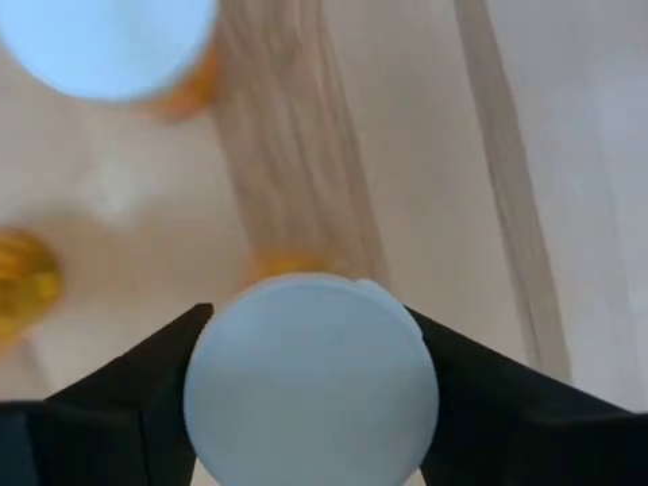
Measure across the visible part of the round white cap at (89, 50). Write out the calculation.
Physical size ≈ 3.8 cm
Edge pixels: (10, 50), (205, 50)
Apparent size = 205 - 10 = 195 px
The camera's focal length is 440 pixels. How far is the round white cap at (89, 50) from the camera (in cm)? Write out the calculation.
Distance = focal length × physical size / apparent size = 440 × 3.8 / 195 = 8.6 cm
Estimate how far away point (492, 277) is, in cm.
16.3
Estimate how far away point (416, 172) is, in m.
0.156
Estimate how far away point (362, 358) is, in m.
0.076
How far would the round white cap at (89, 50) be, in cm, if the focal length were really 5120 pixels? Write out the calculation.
Distance = focal length × physical size / apparent size = 5120 × 3.8 / 195 = 99.8 cm
